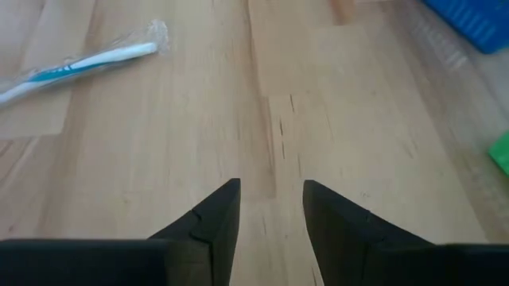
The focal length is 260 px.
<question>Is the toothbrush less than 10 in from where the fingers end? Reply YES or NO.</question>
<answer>YES</answer>
